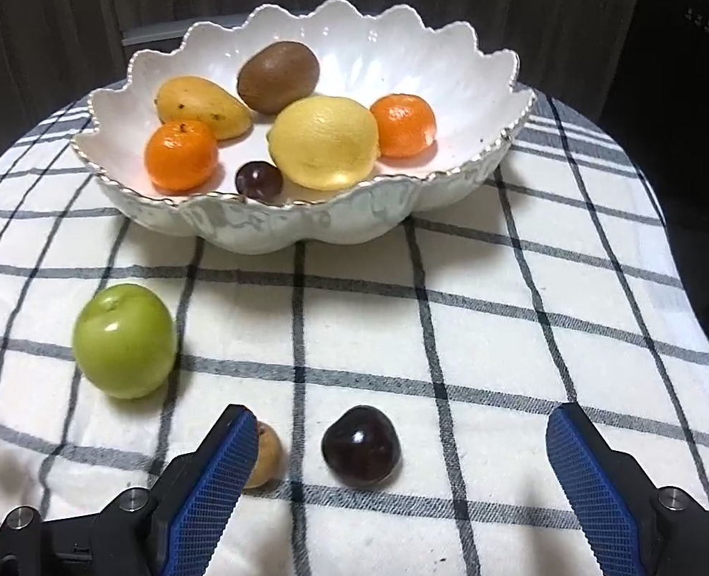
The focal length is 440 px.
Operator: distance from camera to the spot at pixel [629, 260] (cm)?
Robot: The spot at pixel [629, 260] appears at a camera distance of 23.1 centimetres.
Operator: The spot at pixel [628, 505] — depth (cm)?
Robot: The range from the camera to the spot at pixel [628, 505] is 6.4 centimetres.
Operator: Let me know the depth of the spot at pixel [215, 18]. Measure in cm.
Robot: From the viewpoint of this photo, the spot at pixel [215, 18] is 70.1 centimetres away.
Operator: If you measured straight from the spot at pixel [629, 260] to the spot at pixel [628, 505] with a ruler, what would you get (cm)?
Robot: The spot at pixel [629, 260] and the spot at pixel [628, 505] are 21.1 centimetres apart.
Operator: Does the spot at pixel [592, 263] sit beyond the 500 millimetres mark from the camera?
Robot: no
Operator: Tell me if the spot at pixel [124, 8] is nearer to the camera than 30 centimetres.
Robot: no
